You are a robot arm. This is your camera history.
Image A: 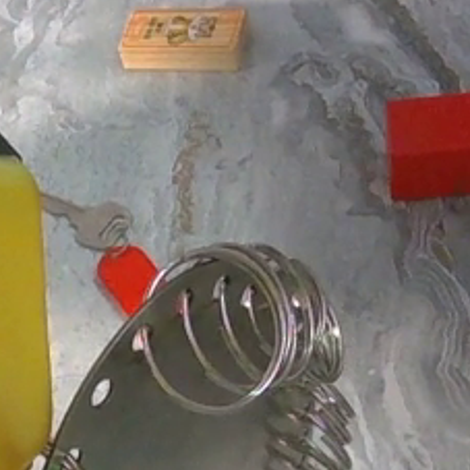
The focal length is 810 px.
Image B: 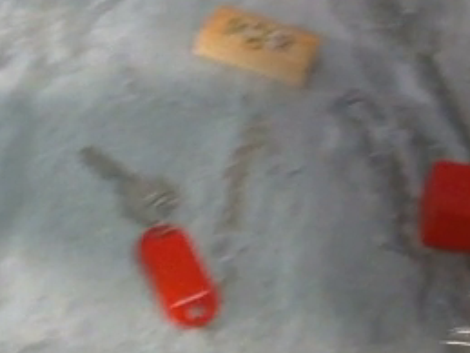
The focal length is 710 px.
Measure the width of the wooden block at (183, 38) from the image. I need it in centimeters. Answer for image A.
Around 3.2 cm
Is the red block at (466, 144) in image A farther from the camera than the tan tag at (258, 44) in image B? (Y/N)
N
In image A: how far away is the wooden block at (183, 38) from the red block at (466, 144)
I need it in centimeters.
Around 15.5 cm
